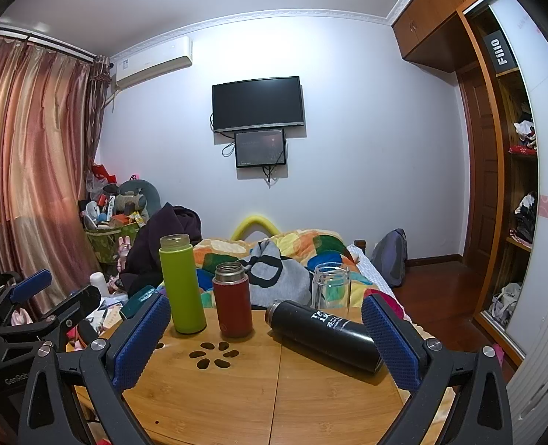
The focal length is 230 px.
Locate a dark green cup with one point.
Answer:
[136, 305]

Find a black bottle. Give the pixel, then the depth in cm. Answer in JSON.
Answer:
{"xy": [325, 333], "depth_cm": 29.1}

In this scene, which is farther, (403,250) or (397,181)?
(397,181)

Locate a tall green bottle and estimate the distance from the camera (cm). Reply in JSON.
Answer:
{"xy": [180, 284], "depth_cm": 35.9}

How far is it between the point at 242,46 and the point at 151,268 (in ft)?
6.482

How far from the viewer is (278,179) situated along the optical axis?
1.877 meters

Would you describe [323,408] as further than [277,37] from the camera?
No

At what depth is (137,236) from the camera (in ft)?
3.470

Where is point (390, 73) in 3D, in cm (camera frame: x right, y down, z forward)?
(109.9, -139.7, 159.3)

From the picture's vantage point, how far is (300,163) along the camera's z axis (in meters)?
1.838

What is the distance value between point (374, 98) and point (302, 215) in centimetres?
126.1

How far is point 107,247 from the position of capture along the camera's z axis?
1.553 m

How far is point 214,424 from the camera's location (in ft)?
0.578

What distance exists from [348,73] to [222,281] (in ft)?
6.726

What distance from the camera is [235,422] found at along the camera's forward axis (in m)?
0.183

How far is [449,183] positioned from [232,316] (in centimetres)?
239.4

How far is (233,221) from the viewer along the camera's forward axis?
6.478 feet

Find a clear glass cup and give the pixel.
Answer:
(330,287)

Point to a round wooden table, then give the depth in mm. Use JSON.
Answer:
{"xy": [262, 401], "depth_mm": 219}

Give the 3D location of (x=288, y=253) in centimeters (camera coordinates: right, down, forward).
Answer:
(6.9, 14.7, 109.4)

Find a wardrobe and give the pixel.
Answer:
[520,208]

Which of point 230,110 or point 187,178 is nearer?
point 230,110

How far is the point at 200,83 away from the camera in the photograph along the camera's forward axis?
1.710 m
